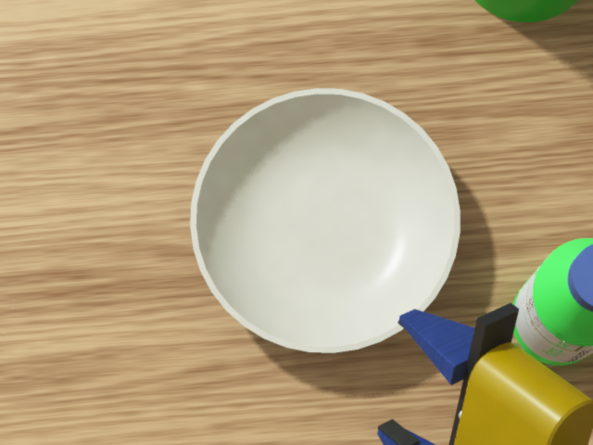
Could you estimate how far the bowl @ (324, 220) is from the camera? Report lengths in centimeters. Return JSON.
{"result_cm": 84.4}
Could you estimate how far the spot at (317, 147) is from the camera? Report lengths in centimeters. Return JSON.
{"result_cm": 84.9}
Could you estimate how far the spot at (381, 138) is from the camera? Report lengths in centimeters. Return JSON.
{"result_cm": 84.1}
